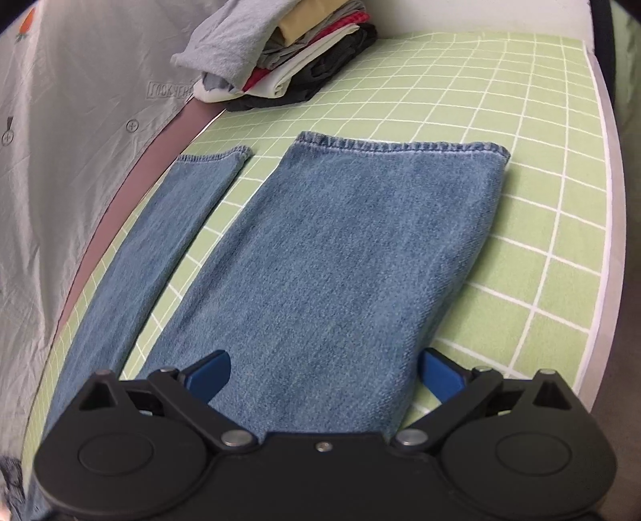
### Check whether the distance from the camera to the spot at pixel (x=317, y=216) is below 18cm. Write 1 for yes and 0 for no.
0

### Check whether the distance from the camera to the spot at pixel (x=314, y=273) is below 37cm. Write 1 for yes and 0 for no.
1

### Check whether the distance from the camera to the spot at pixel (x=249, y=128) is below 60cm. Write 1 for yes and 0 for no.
1

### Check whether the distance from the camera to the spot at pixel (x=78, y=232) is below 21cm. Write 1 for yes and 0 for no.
0

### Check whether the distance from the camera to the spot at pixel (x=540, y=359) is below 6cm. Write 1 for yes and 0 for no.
0

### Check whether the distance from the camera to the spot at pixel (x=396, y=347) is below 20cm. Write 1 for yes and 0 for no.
1

